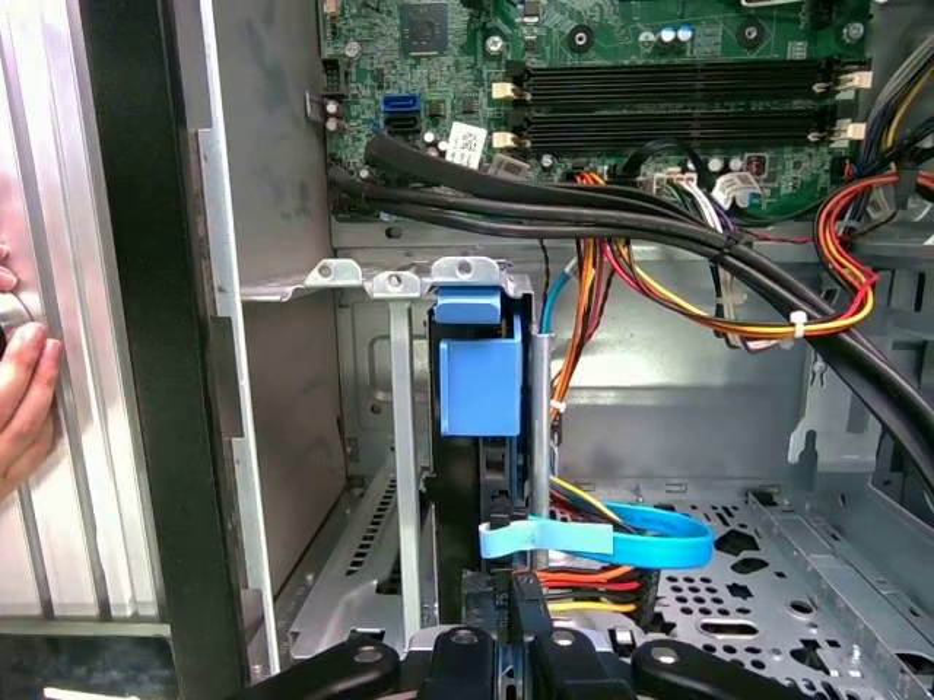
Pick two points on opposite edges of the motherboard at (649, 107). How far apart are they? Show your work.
True span ≈ 23.4 cm
Endpoints: (323, 107), (854, 107)
Span in pixels = 854 − 323 = 531 px
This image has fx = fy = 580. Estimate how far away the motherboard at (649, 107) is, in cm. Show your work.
Distance from the camera = focal length × true span ÷ span in pixels = 580 × 23.4 ÷ 531 = 25.6 cm
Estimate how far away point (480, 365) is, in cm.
15.2
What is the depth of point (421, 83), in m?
0.27
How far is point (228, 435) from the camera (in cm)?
14.9
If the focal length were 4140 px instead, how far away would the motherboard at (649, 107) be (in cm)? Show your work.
Distance from the camera = focal length × true span ÷ span in pixels = 4140 × 23.4 ÷ 531 = 182.4 cm
